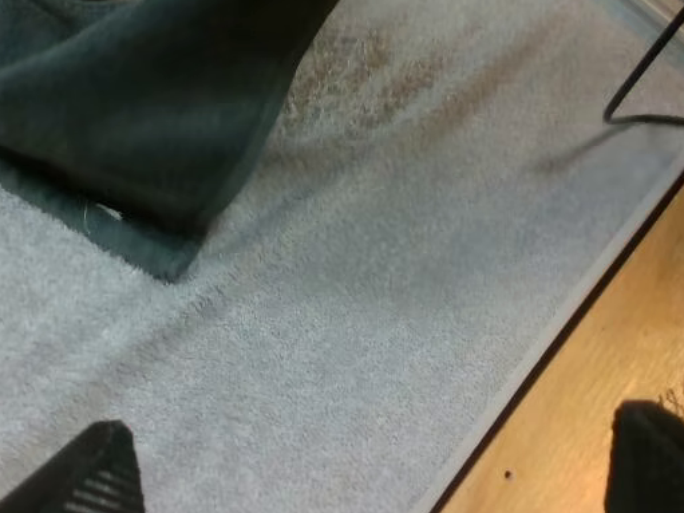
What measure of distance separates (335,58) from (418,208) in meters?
0.110

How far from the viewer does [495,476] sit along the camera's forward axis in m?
0.400

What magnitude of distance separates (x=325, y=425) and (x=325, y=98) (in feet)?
0.645

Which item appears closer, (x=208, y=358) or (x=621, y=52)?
(x=208, y=358)

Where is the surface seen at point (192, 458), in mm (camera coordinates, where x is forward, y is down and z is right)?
(370, 92, -68)

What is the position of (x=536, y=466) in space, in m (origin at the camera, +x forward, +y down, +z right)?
(0.408, 0.105, 0.097)

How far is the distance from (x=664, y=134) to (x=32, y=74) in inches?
15.51

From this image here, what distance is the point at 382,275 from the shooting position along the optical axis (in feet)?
1.439

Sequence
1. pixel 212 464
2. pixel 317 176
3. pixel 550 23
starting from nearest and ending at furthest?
1. pixel 212 464
2. pixel 317 176
3. pixel 550 23

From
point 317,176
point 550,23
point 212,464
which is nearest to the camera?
point 212,464

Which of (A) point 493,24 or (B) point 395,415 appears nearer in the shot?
(B) point 395,415

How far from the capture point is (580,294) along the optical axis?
1.533 feet

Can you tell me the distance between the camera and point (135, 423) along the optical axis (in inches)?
14.58

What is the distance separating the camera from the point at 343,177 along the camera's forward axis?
461mm

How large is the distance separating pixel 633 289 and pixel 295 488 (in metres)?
0.234

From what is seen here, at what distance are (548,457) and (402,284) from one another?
4.53 inches

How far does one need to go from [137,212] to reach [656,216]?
31.4 cm

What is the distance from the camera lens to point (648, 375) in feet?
1.480

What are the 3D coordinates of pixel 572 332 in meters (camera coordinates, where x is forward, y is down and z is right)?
(0.453, 0.042, 0.127)

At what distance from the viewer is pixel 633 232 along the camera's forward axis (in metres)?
0.499

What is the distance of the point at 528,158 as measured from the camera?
50.4cm

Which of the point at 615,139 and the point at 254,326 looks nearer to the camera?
the point at 254,326

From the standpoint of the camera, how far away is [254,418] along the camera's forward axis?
0.386m
